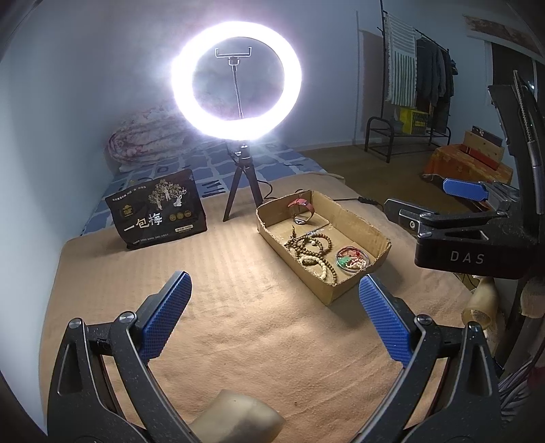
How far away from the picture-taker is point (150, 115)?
89.7cm

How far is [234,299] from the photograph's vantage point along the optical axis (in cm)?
35.3

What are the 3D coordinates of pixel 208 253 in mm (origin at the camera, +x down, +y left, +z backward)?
(86, 146, -454)

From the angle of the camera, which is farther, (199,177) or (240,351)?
(199,177)

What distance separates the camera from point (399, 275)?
0.367m

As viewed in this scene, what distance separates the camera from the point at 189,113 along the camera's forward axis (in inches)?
14.41

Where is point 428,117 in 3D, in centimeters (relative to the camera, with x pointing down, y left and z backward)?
(-113.5, -181.0, -175.6)

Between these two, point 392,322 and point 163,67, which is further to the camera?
point 163,67

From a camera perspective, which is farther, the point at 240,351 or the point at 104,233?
the point at 104,233

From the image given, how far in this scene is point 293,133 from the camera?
188.6 cm

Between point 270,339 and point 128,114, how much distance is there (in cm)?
161.2

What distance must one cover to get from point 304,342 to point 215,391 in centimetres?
15.8

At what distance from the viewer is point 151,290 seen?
364 millimetres

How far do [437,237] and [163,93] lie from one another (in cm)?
163.7

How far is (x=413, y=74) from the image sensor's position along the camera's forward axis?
1.417 metres

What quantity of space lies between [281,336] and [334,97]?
211.3 centimetres

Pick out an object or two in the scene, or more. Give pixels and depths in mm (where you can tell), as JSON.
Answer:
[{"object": "black snack bag", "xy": [158, 211], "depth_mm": 464}, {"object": "small tripod", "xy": [243, 161], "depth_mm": 472}, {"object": "shallow cardboard box", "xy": [354, 218], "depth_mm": 440}, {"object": "red-strapped watch", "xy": [301, 208]}]

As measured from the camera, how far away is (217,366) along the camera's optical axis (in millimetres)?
249
